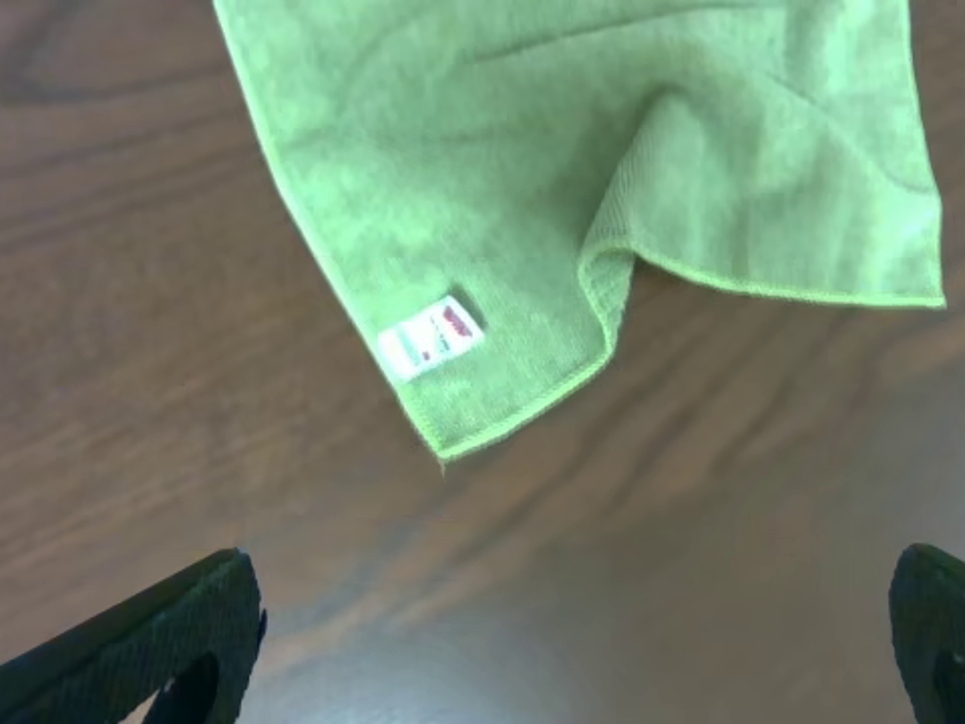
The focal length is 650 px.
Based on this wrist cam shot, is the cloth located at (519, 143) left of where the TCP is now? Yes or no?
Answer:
Yes.
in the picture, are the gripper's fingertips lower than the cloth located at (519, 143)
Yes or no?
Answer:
Yes.
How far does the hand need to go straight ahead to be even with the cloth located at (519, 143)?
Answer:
8 inches.
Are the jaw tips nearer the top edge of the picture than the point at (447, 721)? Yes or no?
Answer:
Yes.
